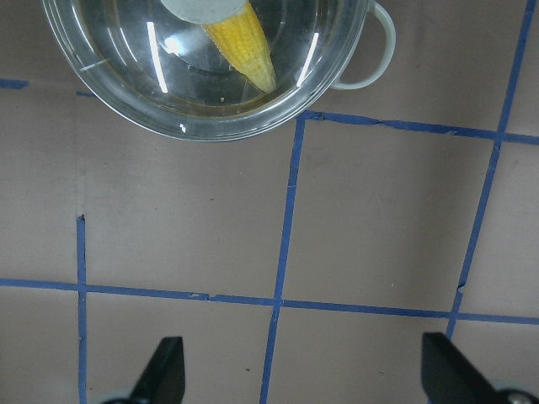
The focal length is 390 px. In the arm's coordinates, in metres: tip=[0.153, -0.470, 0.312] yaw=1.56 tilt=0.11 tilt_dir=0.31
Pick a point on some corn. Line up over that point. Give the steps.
Corn: at (238, 37)
Spot straight below the gripper: (273, 200)
Gap right in the picture ≈ -0.031 m
Gap up in the picture ≈ 0.164 m
Picture right, in the arm's axes = (cos(yaw), sin(yaw)) = (cos(1.56), sin(1.56)) = (0.011, 1.000)
Picture up, in the arm's axes = (-sin(yaw), cos(yaw)) = (-1.000, 0.011)
Move = gap right × picture right + gap up × picture up = -0.031 × (0.011, 1.000) + 0.164 × (-1.000, 0.011) = (-0.164, -0.029) m
Target = tip + move = (0.153, -0.470) + (-0.164, -0.029) = (-0.011, -0.499) m
Length of the move = √((-0.164)² + (-0.029)²) = 0.167 m
Lined up to begin with (within 0.02 m)? 0.167 ≥ 0.02, so no
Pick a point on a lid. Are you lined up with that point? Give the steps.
Lid: at (162, 69)
Spot straight below the gripper: (273, 200)
Gap right in the picture ≈ -0.111 m
Gap up in the picture ≈ 0.146 m
Picture right, in the arm's axes = (cos(yaw), sin(yaw)) = (cos(1.56), sin(1.56)) = (0.011, 1.000)
Picture up, in the arm's axes = (-sin(yaw), cos(yaw)) = (-1.000, 0.011)
Move = gap right × picture right + gap up × picture up = -0.111 × (0.011, 1.000) + 0.146 × (-1.000, 0.011) = (-0.147, -0.109) m
Target = tip + move = (0.153, -0.470) + (-0.147, -0.109) = (0.006, -0.579) m
Length of the move = √((-0.147)² + (-0.109)²) = 0.183 m
Lined up (within 0.02 m)? 0.183 ≥ 0.02, so no
